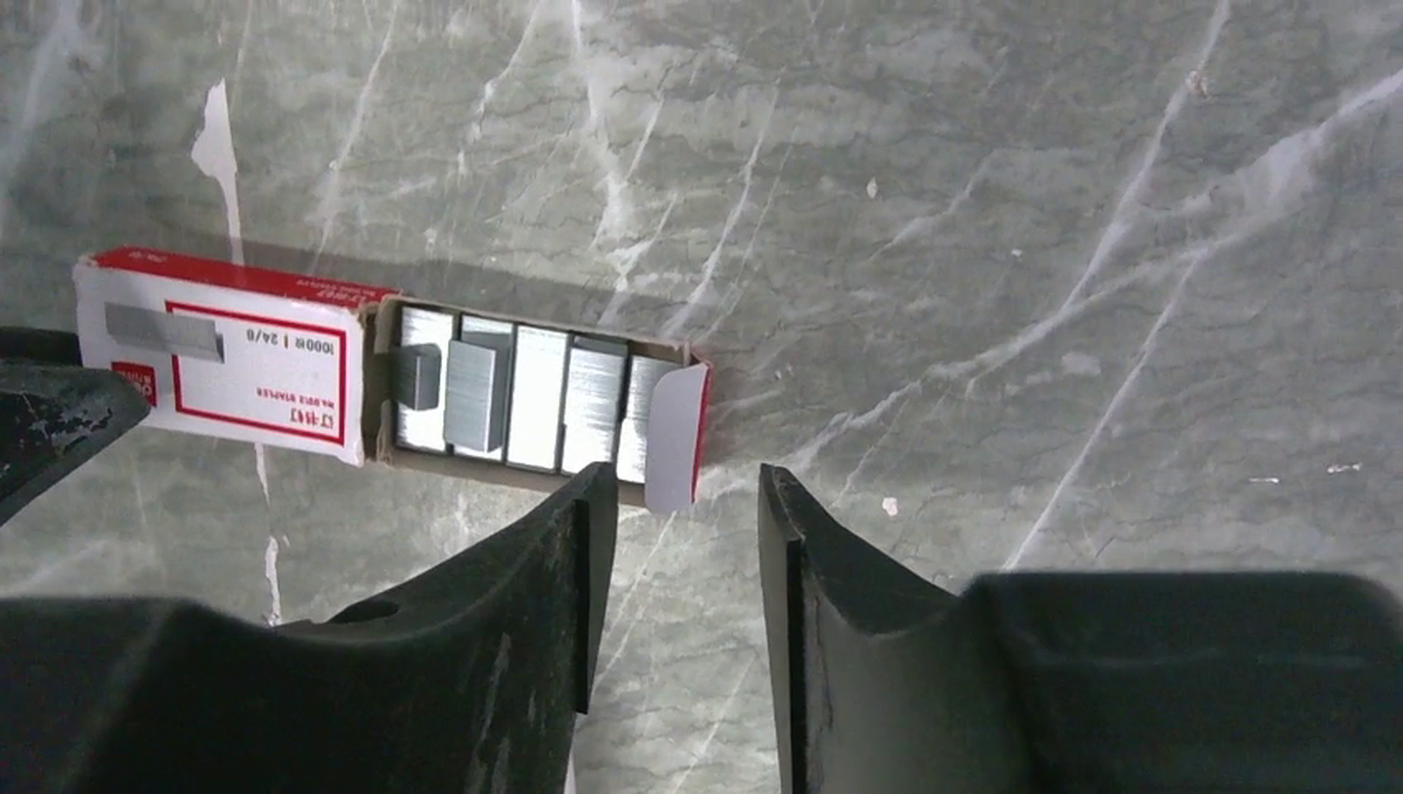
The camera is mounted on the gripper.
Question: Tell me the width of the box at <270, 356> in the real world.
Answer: 4.0cm

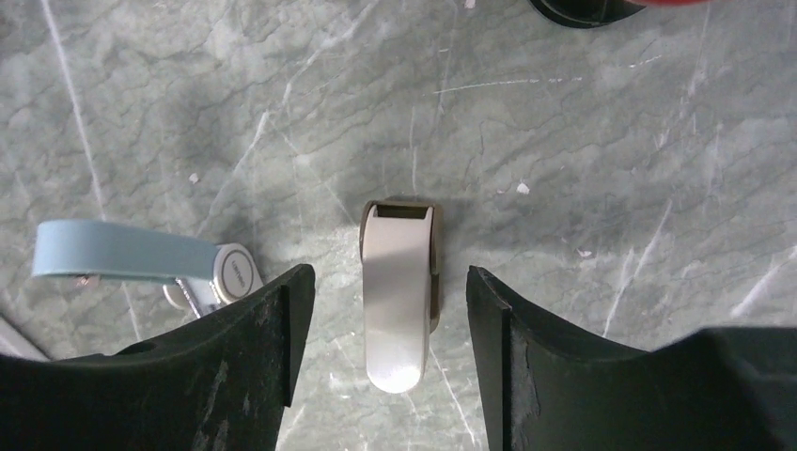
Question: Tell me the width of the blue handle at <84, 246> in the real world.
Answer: 1.6cm

